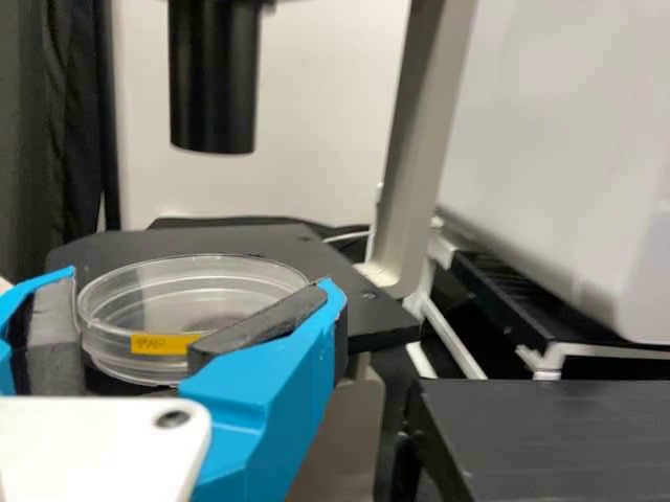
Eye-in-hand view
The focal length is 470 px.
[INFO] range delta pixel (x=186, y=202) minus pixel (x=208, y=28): 26.0 inches
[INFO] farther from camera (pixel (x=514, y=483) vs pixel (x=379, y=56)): pixel (x=379, y=56)
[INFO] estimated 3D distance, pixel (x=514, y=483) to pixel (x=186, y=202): 31.1 inches
